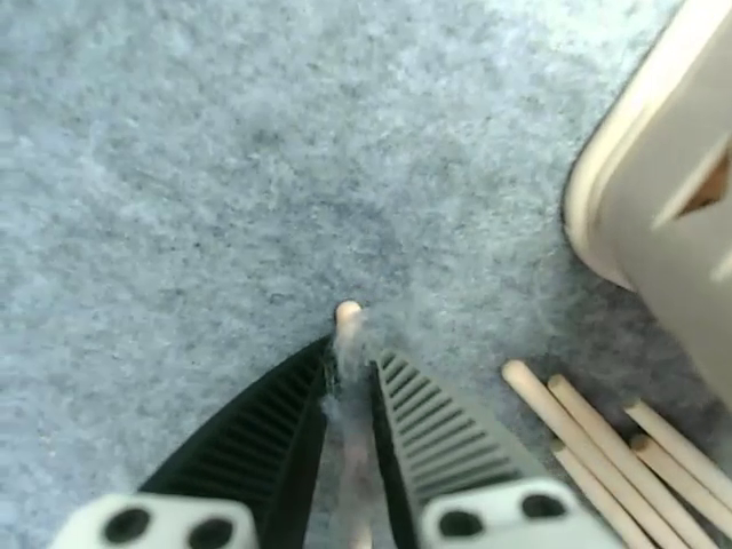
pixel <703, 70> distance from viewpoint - 8.0 centimetres
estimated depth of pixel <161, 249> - 10.5 centimetres
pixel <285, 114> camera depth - 9.2 centimetres
